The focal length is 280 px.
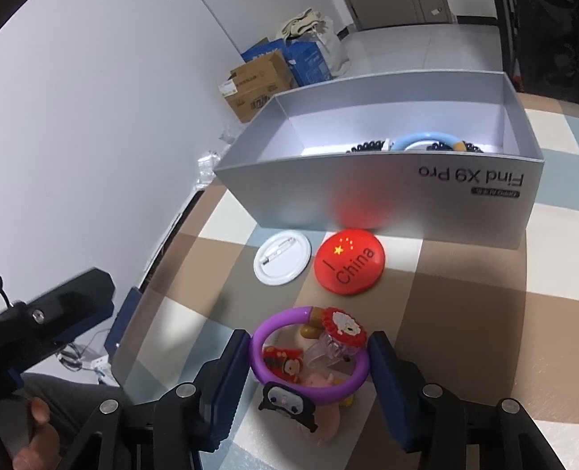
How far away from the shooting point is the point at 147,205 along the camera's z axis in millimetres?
930

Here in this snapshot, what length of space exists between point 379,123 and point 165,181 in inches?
37.87

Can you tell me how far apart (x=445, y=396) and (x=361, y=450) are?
6.0 cm

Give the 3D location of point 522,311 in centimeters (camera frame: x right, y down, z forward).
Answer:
(11.3, 3.4, 9.4)

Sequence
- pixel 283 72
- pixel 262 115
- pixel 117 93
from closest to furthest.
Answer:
pixel 262 115
pixel 117 93
pixel 283 72

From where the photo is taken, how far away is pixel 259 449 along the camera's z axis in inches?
4.44

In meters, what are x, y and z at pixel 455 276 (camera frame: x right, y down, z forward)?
(0.086, 0.020, 0.123)

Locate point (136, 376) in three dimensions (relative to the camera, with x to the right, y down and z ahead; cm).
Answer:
(-13.2, 11.4, 18.4)

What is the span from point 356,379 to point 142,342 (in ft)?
0.633

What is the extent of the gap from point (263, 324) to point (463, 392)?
3.86 inches

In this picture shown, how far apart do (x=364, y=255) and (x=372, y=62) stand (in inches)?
64.77

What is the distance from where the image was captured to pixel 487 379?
0.282 feet

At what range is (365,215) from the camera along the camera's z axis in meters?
0.151

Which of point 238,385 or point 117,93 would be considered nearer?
point 238,385

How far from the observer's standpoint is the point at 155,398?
162mm

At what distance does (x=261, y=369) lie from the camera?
0.336 ft

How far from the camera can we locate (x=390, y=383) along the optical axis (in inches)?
3.04

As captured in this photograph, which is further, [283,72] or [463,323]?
[283,72]

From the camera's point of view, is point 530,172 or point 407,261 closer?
point 530,172

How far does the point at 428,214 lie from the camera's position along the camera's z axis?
126mm

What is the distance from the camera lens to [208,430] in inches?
2.32

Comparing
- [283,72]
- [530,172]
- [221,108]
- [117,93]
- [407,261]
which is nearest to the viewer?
[530,172]

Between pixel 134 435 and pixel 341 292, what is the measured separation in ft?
0.397
